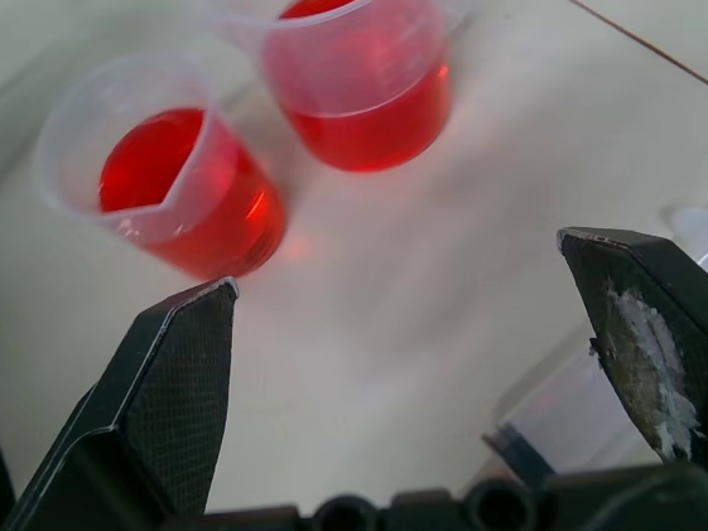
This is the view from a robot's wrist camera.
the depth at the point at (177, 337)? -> The point at (177, 337) sits about 75 mm away.
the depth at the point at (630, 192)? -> The point at (630, 192) sits about 215 mm away.
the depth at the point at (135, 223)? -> The point at (135, 223) sits about 180 mm away.
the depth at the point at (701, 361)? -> The point at (701, 361) sits about 61 mm away.
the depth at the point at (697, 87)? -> The point at (697, 87) sits about 229 mm away.
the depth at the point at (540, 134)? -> The point at (540, 134) sits about 236 mm away.
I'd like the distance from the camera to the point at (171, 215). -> Estimated at 183 mm.
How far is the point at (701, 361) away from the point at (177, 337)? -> roughly 71 mm
